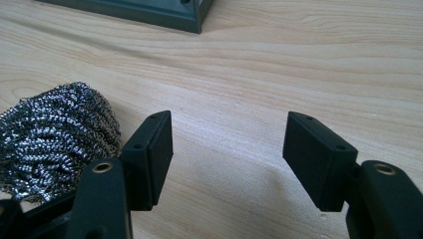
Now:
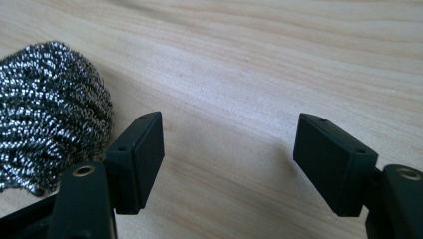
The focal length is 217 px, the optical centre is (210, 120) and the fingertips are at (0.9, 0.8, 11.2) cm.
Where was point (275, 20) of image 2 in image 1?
[263, 61]
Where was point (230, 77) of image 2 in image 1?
[225, 108]
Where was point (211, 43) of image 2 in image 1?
[208, 81]
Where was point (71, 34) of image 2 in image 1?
[92, 79]
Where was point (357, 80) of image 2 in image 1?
[340, 106]
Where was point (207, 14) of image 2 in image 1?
[204, 59]
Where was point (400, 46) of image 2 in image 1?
[376, 77]
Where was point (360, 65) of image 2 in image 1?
[341, 94]
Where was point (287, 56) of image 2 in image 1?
[275, 89]
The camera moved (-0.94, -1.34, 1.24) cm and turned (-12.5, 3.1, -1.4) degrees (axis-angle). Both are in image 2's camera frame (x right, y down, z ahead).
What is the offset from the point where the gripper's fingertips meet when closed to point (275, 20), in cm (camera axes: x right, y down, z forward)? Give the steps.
Same point in image 1: (263, 61)
Lens distortion: small
With the camera's turn undone = (263, 61) rotated by (12.5, -3.1, 1.4) degrees = (257, 8)
Disparity in x = 257 - 275 = -18 px
Pixels from centre = 257 - 210 = 47 px
Depth = (focal length * move right - pixels from centre * move ahead) / disparity = (217 * (-0.94) - 47 * 1.24) / (-18) = (-203.98 - 58.28) / (-18) = -262.26 / (-18) = 14.6 cm
Right of the camera = (x - centre x) * depth / focal length = (275 - 210) * 14.6 / 217 = 4.4 cm
Down from the camera = (y - centre y) * depth / focal length = (20 - 120) * 14.6 / 217 = -6.7 cm
Offset = (right, down, depth) - fingertips = (4.4, -6.7, 14.6) - (0.9, 0.8, 11.2) = (3.5, -7.5, 3.4) cm
Would the fingertips close on that exact spot? no
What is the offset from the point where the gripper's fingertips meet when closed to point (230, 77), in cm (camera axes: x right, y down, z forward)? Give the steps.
Same point in image 1: (225, 108)
Lens distortion: small
With the camera's turn undone = (225, 108) rotated by (12.5, -3.1, 1.4) degrees = (214, 59)
Disparity in y = 59 - 77 = -18 px
Pixels from centre = 59 - 120 = -61 px
Depth = (focal length * move down - pixels from centre * move ahead) / disparity = (217 * (-1.34) - (-61) * 1.24) / (-18) = (-290.78 - (-75.64)) / (-18) = -215.14 / (-18) = 12.0 cm
Right of the camera = (x - centre x) * depth / focal length = (230 - 210) * 12.0 / 217 = 1.1 cm
Down from the camera = (y - centre y) * depth / focal length = (77 - 120) * 12.0 / 217 = -2.4 cm
Offset = (right, down, depth) - fingertips = (1.1, -2.4, 12.0) - (0.9, 0.8, 11.2) = (0.2, -3.2, 0.8) cm
Would the fingertips close on that exact spot? no
